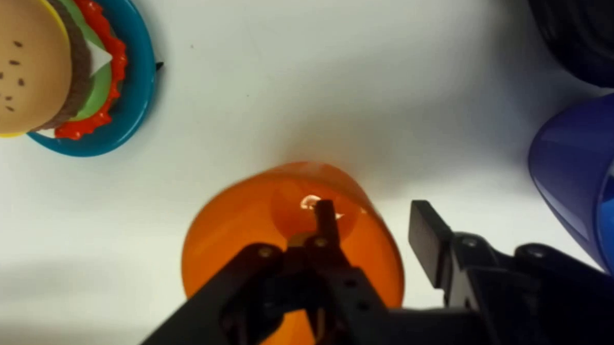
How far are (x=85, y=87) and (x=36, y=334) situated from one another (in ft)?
0.61

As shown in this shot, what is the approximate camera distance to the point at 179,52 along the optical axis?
0.20 m

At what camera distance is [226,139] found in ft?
0.67

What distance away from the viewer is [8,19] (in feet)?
0.46

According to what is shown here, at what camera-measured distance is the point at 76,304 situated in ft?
0.79

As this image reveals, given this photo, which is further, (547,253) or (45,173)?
(45,173)

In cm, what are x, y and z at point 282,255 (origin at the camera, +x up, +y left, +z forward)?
(-2.6, 0.8, 12.0)

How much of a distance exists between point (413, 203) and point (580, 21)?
9.3cm

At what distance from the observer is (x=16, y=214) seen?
0.763 ft

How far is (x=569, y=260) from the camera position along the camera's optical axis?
0.12 m

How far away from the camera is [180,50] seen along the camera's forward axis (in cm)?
19.7

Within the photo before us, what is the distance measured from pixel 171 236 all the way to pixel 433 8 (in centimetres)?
18.6

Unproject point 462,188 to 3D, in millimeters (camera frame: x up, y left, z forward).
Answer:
(-8, -80, 195)

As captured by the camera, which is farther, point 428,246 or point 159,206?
point 159,206

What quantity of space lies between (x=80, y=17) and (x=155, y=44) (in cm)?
3.6

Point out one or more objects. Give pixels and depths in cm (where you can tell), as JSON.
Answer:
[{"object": "purple cup", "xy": [562, 155], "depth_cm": 14.8}, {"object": "orange cup", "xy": [232, 227]}]

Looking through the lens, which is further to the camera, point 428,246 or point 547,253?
point 428,246

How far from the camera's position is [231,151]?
0.21 m
